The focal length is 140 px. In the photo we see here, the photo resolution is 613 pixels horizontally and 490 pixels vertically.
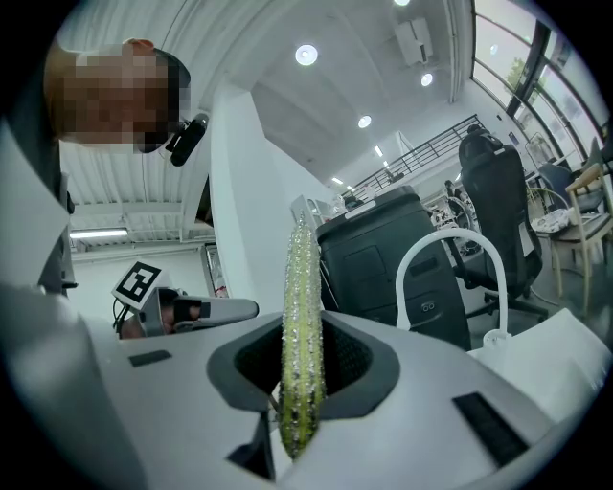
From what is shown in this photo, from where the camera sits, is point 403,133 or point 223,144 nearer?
point 223,144

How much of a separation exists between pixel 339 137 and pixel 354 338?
6.001m

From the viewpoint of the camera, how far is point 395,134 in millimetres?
4149

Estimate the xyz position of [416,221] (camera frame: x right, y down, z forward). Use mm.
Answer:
(441, -80, 499)

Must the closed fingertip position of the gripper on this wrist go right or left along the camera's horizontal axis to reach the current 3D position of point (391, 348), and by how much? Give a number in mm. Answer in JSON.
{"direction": "right", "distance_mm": 45}

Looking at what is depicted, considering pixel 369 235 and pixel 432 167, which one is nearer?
pixel 369 235

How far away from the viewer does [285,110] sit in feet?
10.853

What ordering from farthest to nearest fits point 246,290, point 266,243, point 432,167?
point 432,167
point 266,243
point 246,290

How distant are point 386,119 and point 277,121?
369.0 cm

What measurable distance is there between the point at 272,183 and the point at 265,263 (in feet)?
1.231

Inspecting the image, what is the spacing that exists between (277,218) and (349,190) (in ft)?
19.178

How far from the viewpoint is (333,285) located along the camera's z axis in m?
0.689

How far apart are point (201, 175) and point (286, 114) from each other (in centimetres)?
355.4

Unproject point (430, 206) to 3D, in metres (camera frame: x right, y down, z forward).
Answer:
(4.714, -1.342, 4.429)

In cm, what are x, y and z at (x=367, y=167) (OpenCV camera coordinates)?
(243.1, -296.2, 519.4)

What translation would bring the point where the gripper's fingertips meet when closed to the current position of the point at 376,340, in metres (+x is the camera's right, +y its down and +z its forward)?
(0.041, -0.004, -0.048)

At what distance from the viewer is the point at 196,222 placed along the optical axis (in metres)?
2.462

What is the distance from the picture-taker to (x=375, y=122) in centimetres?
387.4

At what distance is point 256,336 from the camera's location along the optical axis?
2.53 inches

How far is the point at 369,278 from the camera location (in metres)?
0.570

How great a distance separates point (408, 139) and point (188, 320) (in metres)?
6.599

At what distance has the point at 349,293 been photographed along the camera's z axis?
0.620 meters

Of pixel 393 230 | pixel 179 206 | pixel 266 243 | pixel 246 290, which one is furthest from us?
pixel 179 206

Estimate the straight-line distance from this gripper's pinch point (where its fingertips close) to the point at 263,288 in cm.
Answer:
31.8

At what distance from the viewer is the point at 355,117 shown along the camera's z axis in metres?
3.804

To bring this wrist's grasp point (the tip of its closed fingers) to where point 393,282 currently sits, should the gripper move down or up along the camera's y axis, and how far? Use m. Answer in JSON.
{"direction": "down", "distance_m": 0.115}

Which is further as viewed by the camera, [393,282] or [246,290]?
[393,282]
